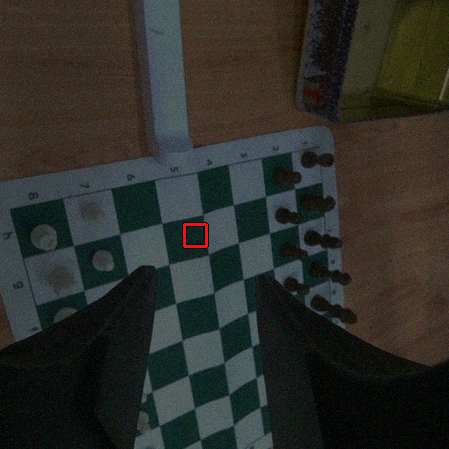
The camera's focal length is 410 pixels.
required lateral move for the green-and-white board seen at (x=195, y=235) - left
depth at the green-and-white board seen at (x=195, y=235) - 0.358m
